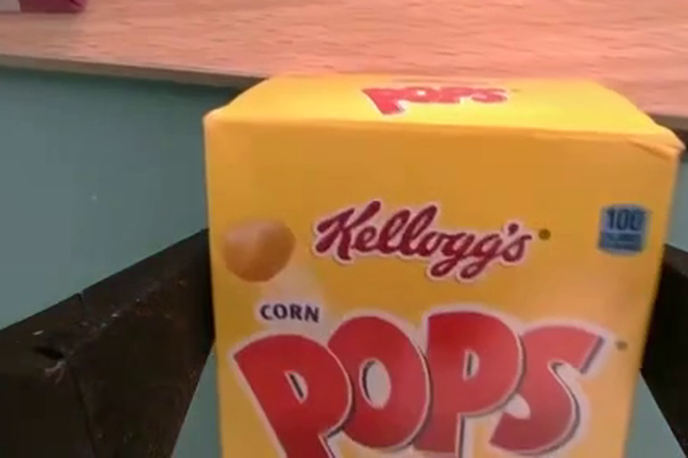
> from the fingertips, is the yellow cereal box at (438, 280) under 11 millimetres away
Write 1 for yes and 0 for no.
0
